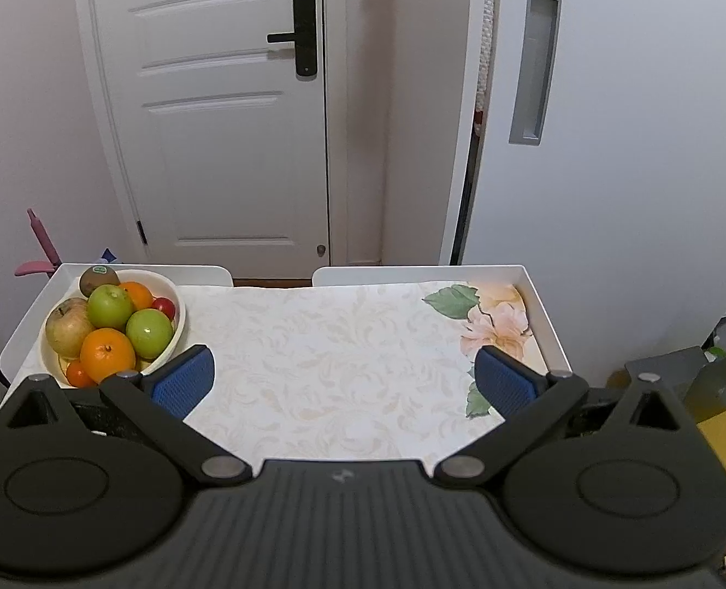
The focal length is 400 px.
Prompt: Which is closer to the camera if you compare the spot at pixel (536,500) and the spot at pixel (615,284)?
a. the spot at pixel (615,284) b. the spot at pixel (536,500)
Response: b

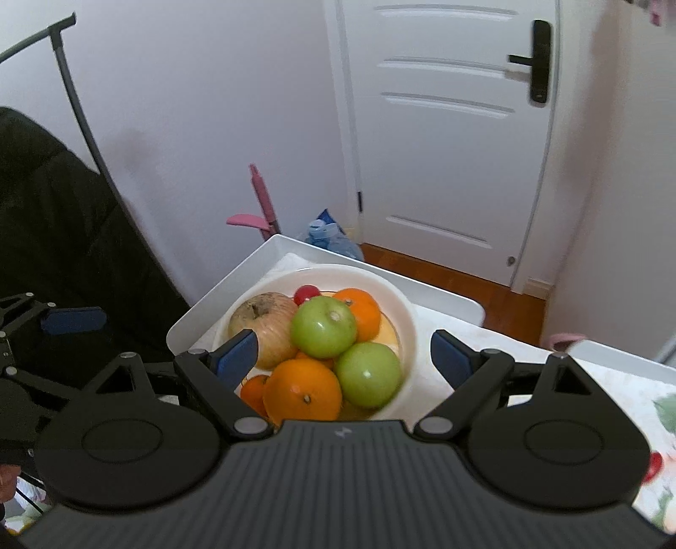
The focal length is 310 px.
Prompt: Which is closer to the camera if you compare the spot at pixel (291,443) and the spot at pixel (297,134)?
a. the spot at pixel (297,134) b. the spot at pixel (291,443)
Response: b

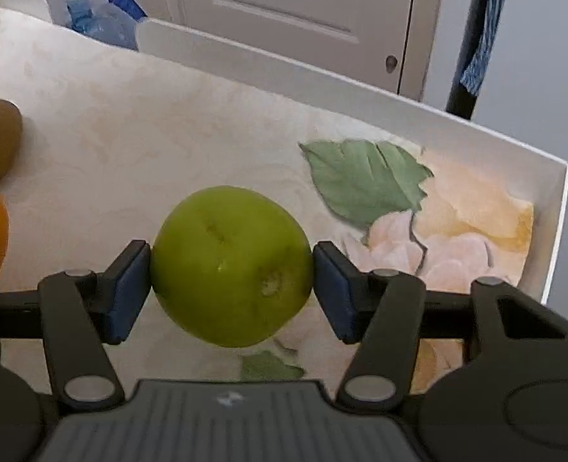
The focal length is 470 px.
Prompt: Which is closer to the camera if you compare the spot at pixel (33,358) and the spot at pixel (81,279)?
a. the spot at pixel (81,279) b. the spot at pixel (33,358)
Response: a

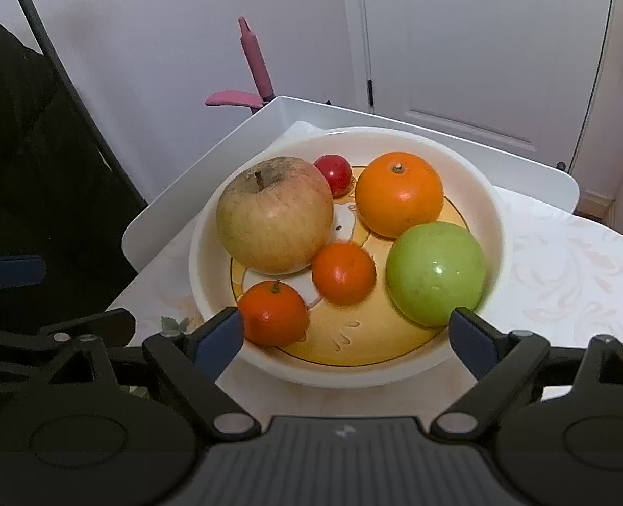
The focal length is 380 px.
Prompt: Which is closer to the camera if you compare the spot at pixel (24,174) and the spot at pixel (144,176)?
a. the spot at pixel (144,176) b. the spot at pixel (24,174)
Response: b

